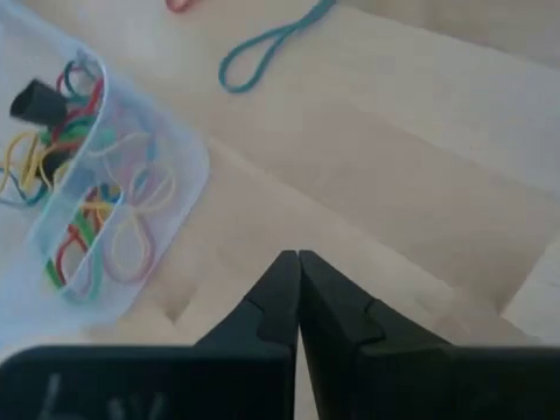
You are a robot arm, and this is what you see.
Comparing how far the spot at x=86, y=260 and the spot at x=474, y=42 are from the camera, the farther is the spot at x=86, y=260.
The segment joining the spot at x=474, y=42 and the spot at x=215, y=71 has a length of 5.3 in.
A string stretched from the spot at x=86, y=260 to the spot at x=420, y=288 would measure 7.6 in.
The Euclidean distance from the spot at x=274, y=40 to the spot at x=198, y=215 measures 4.2 in.
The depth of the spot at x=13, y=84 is 12.6 in.
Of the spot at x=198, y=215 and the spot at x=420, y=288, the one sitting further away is the spot at x=198, y=215.
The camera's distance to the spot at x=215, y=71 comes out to 8.8 in.
